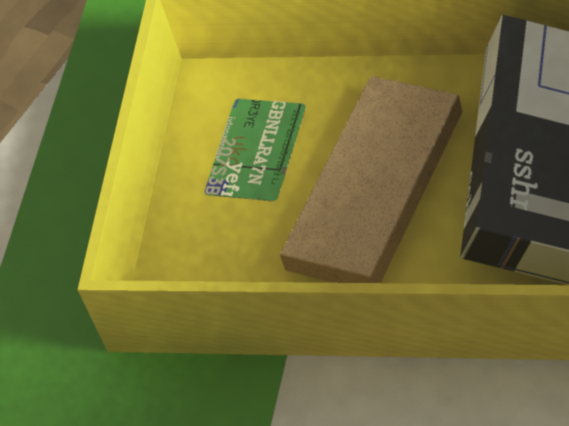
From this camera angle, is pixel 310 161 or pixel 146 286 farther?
pixel 310 161

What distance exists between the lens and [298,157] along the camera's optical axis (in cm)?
161.7

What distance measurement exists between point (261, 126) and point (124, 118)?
113 mm

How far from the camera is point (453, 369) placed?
1.493 metres

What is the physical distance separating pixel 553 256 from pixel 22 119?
436 mm

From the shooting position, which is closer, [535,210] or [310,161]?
[535,210]

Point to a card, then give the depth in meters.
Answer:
[255, 149], 1.628 meters

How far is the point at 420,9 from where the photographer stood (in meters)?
1.609

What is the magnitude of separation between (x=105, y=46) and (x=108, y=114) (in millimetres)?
66

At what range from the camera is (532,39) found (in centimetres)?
155.5

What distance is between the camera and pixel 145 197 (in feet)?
5.284

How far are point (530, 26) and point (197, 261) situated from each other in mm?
277

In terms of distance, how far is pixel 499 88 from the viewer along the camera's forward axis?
152.6 centimetres

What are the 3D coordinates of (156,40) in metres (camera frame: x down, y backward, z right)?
(-0.122, -1.634, -0.091)

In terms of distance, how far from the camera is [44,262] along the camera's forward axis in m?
1.612

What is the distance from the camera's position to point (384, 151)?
5.179ft

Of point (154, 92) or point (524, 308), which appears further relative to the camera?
point (154, 92)

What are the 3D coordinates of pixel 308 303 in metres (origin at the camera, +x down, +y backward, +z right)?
(0.057, -1.469, 0.015)
